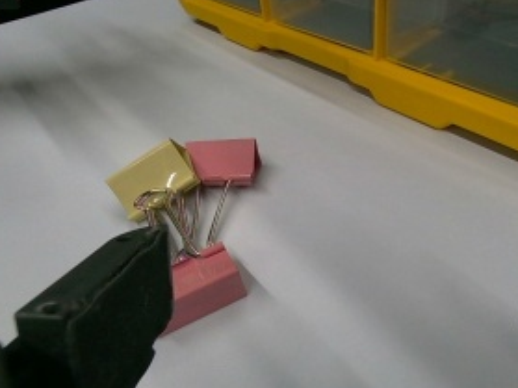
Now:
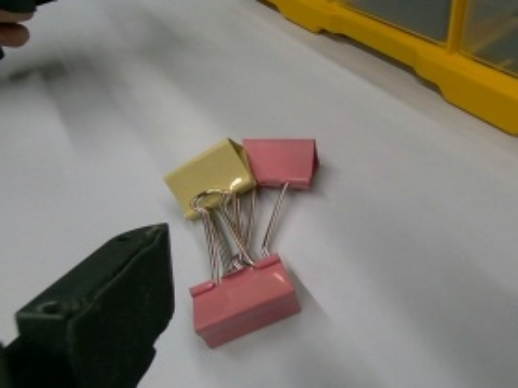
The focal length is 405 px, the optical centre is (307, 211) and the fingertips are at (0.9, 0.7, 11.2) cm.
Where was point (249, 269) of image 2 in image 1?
[193, 260]
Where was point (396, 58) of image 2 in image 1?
[330, 67]
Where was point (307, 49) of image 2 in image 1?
[247, 64]
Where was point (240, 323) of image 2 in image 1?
[186, 310]
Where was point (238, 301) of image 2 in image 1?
[184, 290]
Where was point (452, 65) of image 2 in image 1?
[380, 70]
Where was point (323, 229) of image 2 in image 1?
[268, 221]
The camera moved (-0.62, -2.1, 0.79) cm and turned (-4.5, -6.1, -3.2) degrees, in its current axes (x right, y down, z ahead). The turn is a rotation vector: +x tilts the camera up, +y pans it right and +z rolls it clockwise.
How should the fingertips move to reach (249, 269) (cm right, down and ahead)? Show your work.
In image 1: (193, 260)
Lens distortion: small
Without the rotation = (193, 260) rotated by (4.5, 6.1, 3.2) degrees = (237, 222)
Disparity in y = 222 - 269 = -47 px
Pixels from centre = 222 - 211 = 11 px
Depth = (focal length · move down - pixels from centre · move ahead) / disparity = (405 · (-2.1) - 11 · 0.79) / (-47) = (-850.5 - 8.69) / (-47) = -859.19 / (-47) = 18.3 cm
Right of the camera = (x - centre x) · depth / focal length = (249 - 307) · 18.3 / 405 = -2.6 cm
Down from the camera = (y - centre y) · depth / focal length = (269 - 211) · 18.3 / 405 = 2.6 cm
Offset = (right, down, depth) - fingertips = (-2.6, 2.6, 18.3) - (0.9, 0.7, 11.2) = (-3.5, 1.9, 7.1) cm
Between the fingers? no
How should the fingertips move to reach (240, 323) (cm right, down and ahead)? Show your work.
In image 1: (186, 310)
Lens distortion: small
Without the rotation = (186, 310) rotated by (4.5, 6.1, 3.2) degrees = (229, 269)
Disparity in y = 269 - 323 = -54 px
Pixels from centre = 269 - 211 = 58 px
Depth = (focal length · move down - pixels from centre · move ahead) / disparity = (405 · (-2.1) - 58 · 0.79) / (-54) = (-850.5 - 45.82) / (-54) = -896.32 / (-54) = 16.6 cm
Right of the camera = (x - centre x) · depth / focal length = (240 - 307) · 16.6 / 405 = -2.7 cm
Down from the camera = (y - centre y) · depth / focal length = (323 - 211) · 16.6 / 405 = 4.6 cm
Offset = (right, down, depth) - fingertips = (-2.7, 4.6, 16.6) - (0.9, 0.7, 11.2) = (-3.6, 3.9, 5.4) cm
Between the fingers? no
